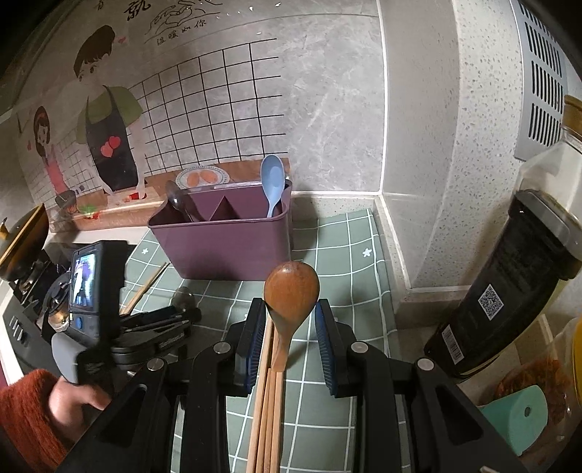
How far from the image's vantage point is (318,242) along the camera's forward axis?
1.127ft

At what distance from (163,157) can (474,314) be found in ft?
1.618

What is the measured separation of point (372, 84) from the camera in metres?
0.232

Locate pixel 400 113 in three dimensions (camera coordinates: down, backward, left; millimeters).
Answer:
(-156, -205, -130)

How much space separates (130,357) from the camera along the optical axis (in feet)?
0.388

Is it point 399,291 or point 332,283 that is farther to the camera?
point 332,283

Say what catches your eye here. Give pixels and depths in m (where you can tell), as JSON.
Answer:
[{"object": "blue spoon", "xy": [272, 178], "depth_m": 0.269}, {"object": "rust-orange knitted sleeve", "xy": [25, 411]}, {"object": "wooden spoon", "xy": [291, 291], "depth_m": 0.115}]

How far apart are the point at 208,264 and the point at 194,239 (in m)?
0.045

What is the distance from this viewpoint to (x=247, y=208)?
309mm

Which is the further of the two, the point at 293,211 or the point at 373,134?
the point at 293,211

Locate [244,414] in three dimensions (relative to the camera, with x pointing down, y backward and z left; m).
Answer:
(0.165, -0.172, 0.045)

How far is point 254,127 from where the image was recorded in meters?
0.303

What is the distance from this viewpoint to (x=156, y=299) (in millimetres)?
289

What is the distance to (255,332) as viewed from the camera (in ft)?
0.285

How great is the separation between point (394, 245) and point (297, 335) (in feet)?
0.515

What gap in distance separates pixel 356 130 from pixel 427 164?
162 millimetres

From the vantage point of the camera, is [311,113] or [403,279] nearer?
[403,279]

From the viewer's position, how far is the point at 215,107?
285 mm
